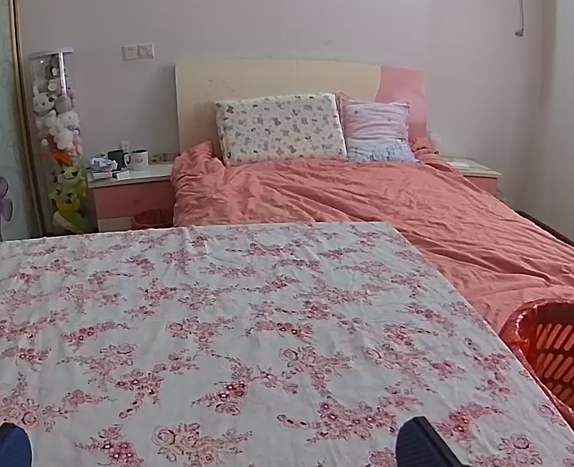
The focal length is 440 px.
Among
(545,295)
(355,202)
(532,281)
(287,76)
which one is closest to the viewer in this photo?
(545,295)

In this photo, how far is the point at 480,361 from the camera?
1.286ft

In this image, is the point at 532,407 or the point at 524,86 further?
the point at 524,86

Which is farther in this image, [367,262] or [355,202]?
[355,202]

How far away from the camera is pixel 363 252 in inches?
24.31

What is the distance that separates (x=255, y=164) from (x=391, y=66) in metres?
1.143

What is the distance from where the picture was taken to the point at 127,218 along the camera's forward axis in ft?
7.021

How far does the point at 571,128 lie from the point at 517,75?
0.542m

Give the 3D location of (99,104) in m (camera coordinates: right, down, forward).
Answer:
(-1.025, -0.765, 2.268)

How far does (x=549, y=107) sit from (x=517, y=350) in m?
3.169

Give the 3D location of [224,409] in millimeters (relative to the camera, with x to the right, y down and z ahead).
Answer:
(-47, 136, 321)

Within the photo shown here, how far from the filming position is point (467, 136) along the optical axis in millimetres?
2898

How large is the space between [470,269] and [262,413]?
40.95 inches

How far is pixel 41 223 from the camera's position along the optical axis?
2373mm

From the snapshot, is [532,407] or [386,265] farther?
[386,265]

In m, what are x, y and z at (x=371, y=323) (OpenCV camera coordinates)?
(0.089, 0.091, 0.449)

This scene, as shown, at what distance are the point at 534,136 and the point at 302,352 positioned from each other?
3373 mm

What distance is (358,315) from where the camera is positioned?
0.461 meters

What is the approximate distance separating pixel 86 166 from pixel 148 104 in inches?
19.93

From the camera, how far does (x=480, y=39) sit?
2672 millimetres

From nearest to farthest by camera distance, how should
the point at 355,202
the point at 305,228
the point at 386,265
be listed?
the point at 386,265, the point at 305,228, the point at 355,202

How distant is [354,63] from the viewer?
2.483 metres

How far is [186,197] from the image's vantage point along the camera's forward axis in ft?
5.683
